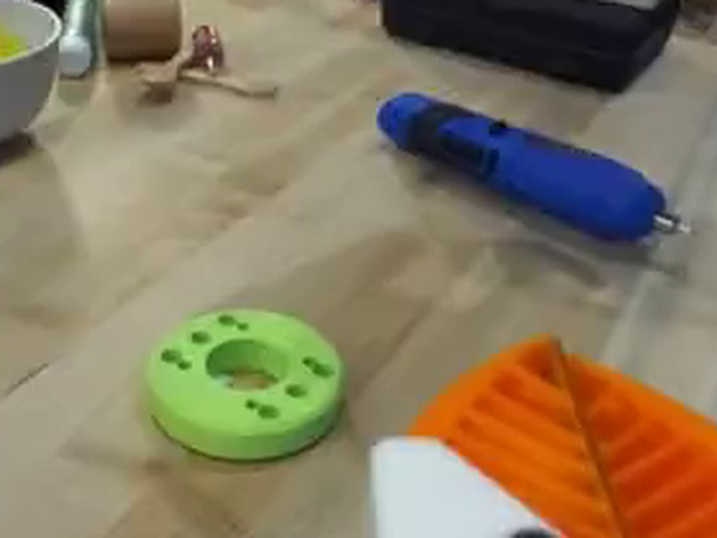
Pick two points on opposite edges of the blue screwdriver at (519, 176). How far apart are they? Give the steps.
Actual span ≈ 4.4 cm
Edge pixels: (510, 200), (537, 134)
Span in the image = √((537 - 510)² + (200 - 134)²) = 71 px
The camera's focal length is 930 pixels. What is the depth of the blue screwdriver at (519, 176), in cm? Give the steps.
Distance = focal length × actual span / span in the image = 930 × 4.4 / 71 = 57.6 cm
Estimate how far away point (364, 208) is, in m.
0.589
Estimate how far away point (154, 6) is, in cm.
73.5
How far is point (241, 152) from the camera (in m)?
0.641
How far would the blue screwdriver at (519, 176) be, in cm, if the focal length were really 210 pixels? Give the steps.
Distance = focal length × actual span / span in the image = 210 × 4.4 / 71 = 13.0 cm
